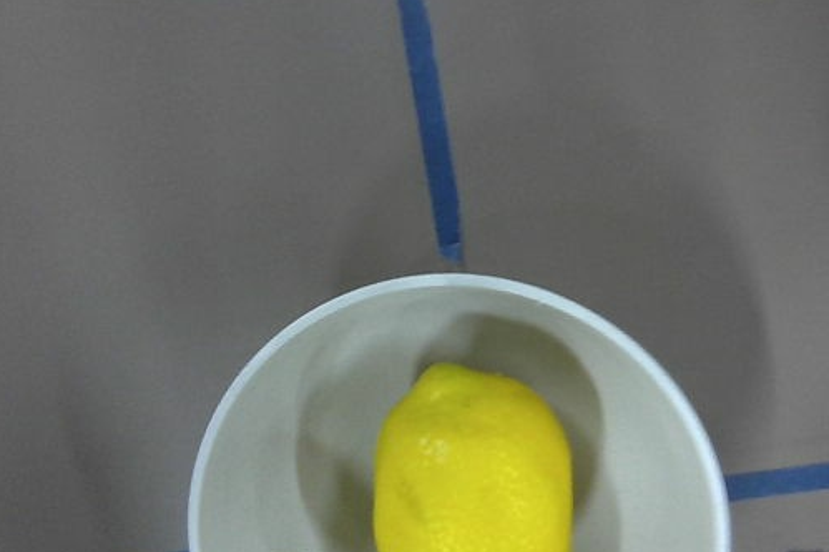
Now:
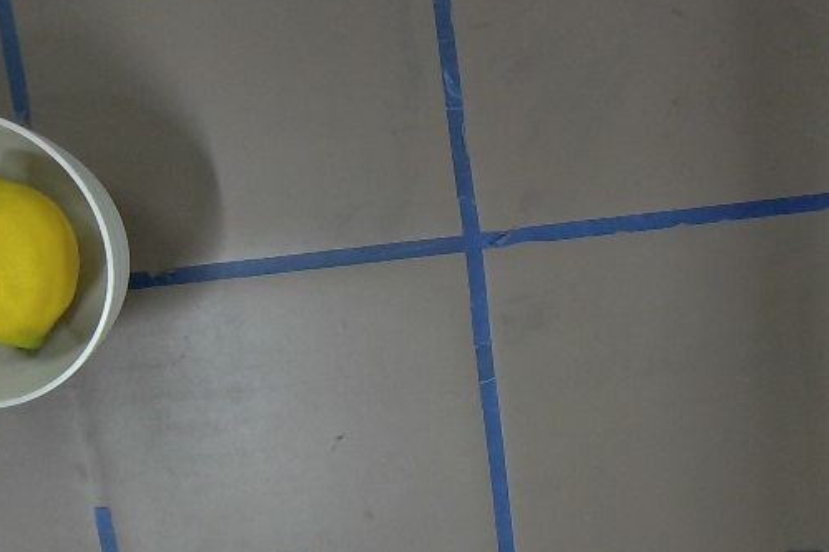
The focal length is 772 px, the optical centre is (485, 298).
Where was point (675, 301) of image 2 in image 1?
out of view
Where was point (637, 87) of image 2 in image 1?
out of view
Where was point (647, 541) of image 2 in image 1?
out of view
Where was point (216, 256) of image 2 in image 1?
[769, 458]
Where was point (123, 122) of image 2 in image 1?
[619, 250]
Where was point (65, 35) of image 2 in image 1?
[527, 118]
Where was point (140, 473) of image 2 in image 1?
out of view
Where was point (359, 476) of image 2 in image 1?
out of view
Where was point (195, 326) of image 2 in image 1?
out of view
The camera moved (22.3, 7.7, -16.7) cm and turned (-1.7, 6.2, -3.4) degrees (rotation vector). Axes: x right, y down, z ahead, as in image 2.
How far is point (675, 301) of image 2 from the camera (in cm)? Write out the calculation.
Same point in image 1: out of view, so can't triangulate
Estimated depth ≈ 45.6 cm
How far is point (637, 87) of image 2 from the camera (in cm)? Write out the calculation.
Same point in image 1: out of view, so can't triangulate
Estimated depth ≈ 43.4 cm
